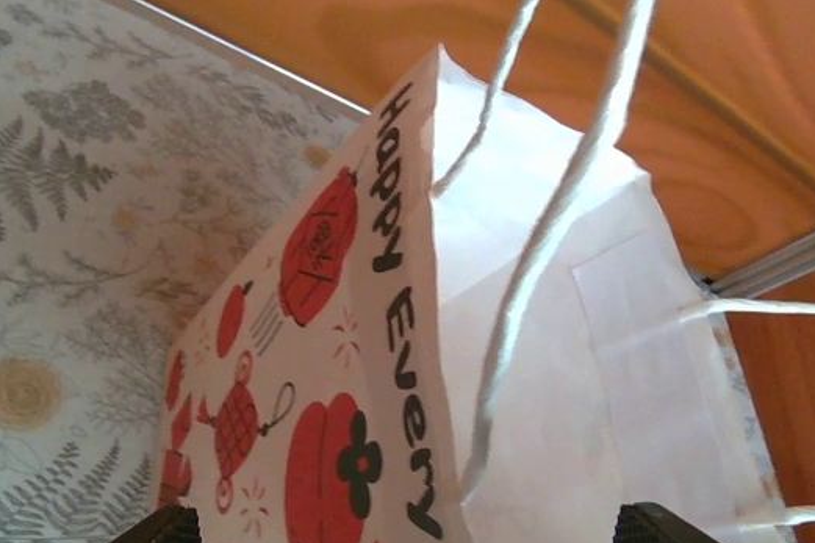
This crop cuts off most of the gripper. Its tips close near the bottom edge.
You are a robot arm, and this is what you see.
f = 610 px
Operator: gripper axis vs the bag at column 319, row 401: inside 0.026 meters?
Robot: no
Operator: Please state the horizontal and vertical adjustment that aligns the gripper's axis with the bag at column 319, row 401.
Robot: left: 2.7 centimeters, down: 3.5 centimeters
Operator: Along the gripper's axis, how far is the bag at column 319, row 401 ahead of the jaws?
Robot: 8.9 centimeters
